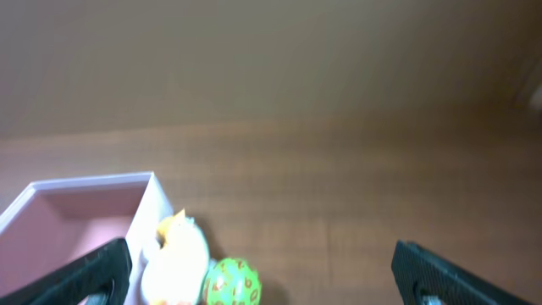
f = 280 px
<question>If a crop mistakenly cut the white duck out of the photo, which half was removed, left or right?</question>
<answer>Left.</answer>
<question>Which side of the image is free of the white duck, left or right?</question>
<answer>Right.</answer>
